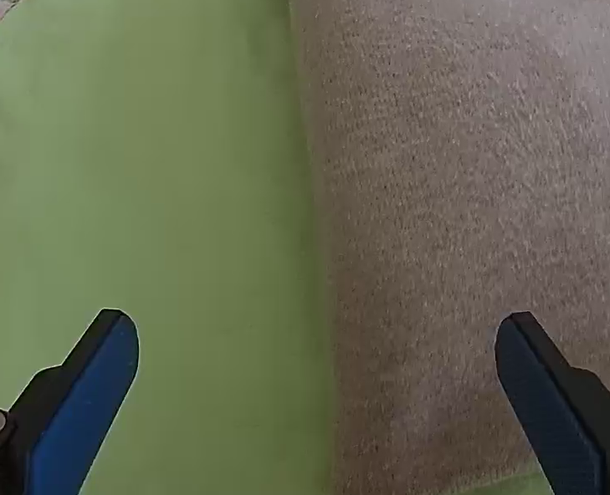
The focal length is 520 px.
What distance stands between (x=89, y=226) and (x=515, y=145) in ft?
0.62

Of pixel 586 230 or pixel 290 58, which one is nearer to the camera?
pixel 586 230

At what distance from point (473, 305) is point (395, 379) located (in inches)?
1.28

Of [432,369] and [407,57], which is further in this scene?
[407,57]

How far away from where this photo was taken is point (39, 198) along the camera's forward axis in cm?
24.4

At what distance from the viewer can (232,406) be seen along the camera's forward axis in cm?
18.5

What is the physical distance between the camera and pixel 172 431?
18.3 centimetres

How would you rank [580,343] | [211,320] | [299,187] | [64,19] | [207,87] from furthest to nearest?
[64,19] > [207,87] > [299,187] > [211,320] > [580,343]

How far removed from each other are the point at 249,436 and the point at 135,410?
0.05m

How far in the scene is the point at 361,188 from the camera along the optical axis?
0.17 metres

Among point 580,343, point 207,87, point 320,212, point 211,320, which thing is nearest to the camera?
point 580,343

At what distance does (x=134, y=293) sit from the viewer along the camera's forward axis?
21.3cm

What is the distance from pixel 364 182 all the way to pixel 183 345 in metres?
0.10

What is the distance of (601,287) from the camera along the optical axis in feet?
0.49

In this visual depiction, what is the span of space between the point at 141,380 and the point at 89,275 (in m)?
0.06

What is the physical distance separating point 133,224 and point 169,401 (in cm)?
8.5

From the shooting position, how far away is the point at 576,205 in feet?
0.51

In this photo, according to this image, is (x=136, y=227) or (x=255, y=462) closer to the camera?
(x=255, y=462)

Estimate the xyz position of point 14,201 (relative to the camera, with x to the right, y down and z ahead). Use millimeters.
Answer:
(-155, -20, 245)

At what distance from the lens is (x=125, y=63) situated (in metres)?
0.29

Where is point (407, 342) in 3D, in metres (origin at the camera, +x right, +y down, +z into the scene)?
(0.031, 0.029, 0.152)

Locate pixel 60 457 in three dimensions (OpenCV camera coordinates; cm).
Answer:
(-4.2, 3.7, 7.7)

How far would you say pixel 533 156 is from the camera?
161 mm
